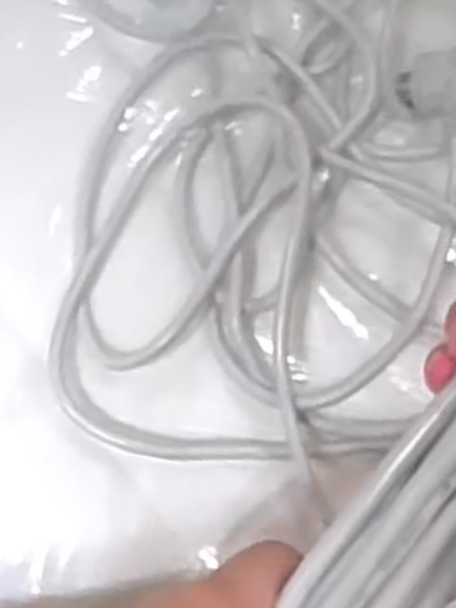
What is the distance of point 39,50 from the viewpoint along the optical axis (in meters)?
0.551

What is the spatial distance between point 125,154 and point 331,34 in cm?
13.2

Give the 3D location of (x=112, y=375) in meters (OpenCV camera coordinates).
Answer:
(-0.060, 0.037, 0.524)

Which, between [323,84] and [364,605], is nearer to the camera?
[364,605]

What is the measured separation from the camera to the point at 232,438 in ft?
1.661

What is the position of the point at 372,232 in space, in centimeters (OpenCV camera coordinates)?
(7.8, -3.9, 54.9)

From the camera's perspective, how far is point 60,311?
51.8 centimetres

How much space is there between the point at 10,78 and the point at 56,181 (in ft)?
0.212

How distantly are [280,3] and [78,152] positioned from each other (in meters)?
0.144

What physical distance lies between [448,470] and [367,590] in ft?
0.150

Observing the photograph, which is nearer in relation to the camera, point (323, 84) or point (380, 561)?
point (380, 561)

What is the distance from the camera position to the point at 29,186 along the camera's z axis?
21.21 inches

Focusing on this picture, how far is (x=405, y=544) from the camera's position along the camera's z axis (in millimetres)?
302

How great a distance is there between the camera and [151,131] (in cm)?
53.5

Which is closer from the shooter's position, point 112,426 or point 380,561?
point 380,561

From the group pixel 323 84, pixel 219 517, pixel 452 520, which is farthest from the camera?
pixel 323 84

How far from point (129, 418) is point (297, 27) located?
24.0 cm

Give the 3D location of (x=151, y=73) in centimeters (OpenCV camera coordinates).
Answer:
(-4.2, -12.6, 54.1)

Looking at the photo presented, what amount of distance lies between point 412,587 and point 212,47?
1.070 ft

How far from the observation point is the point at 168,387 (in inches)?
20.60

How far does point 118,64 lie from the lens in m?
0.544

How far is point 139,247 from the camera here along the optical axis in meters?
0.528

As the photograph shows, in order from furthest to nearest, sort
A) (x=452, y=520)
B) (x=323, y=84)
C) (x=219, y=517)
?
(x=323, y=84), (x=219, y=517), (x=452, y=520)
